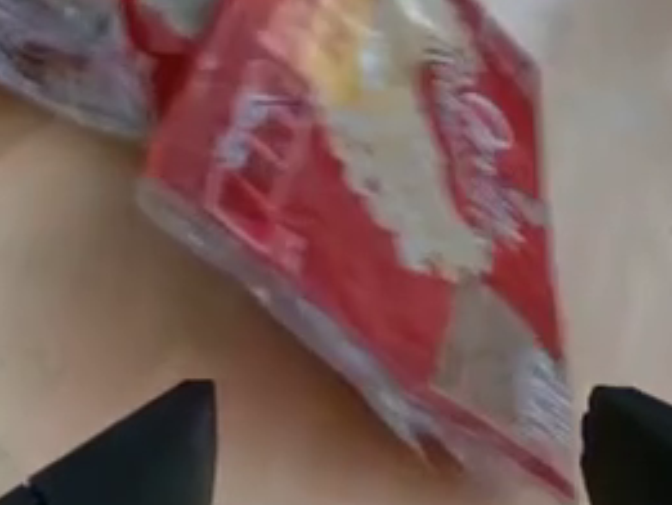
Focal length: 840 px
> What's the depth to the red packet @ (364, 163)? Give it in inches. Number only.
6.5
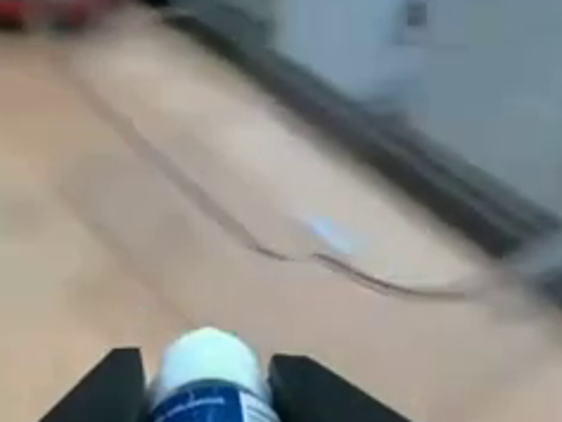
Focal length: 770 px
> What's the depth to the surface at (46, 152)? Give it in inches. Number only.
16.7
